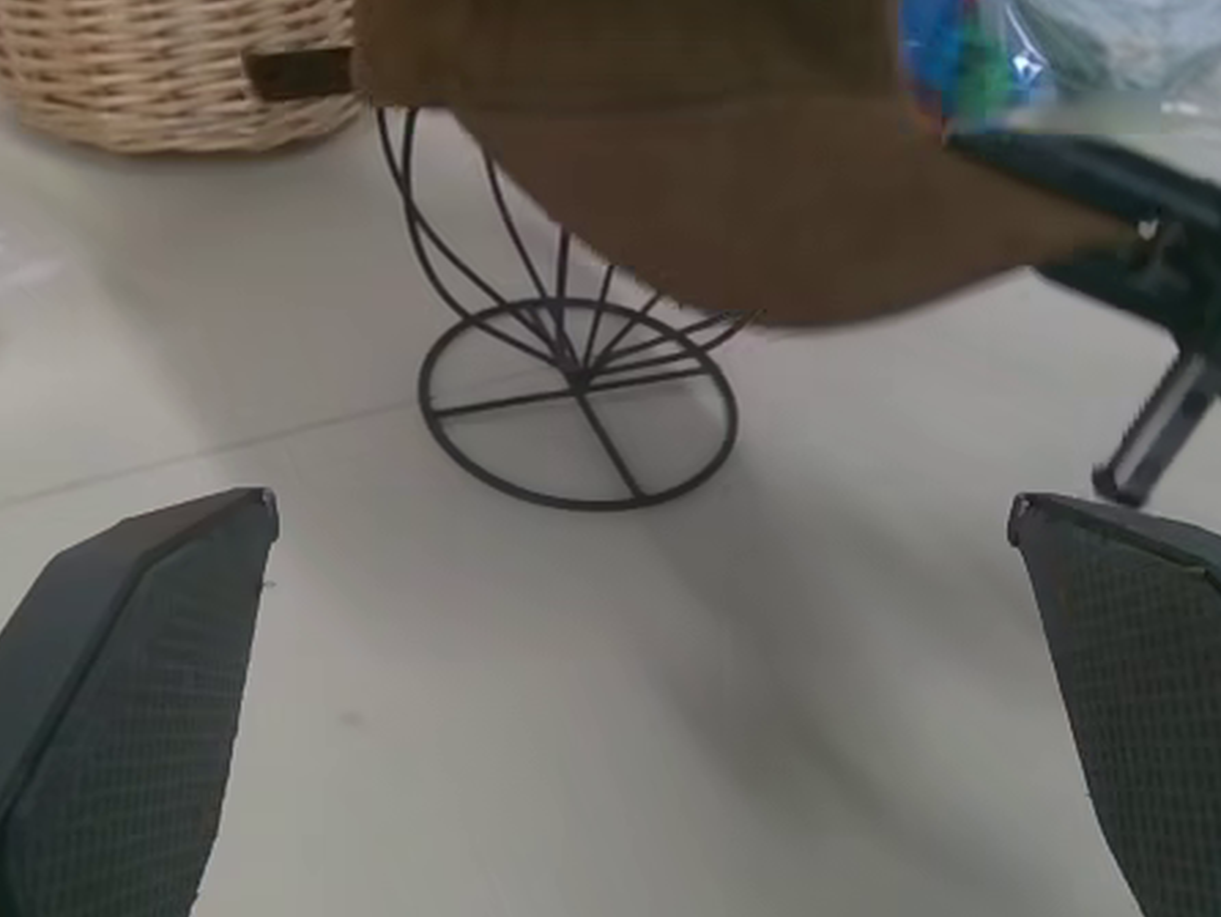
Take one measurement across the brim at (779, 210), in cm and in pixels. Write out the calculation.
Physical size ≈ 13.6 cm
Edges: (546, 210), (1093, 210)
Apparent size = 1093 − 546 = 547 px
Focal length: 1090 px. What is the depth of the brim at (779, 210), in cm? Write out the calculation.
Depth = focal length × physical size / apparent size = 1090 × 13.6 / 547 = 27.1 cm
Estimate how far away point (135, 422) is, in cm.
38.5
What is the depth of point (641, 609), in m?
0.344
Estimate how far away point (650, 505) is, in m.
0.380
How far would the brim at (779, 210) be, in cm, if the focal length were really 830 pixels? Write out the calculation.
Depth = focal length × physical size / apparent size = 830 × 13.6 / 547 = 20.6 cm
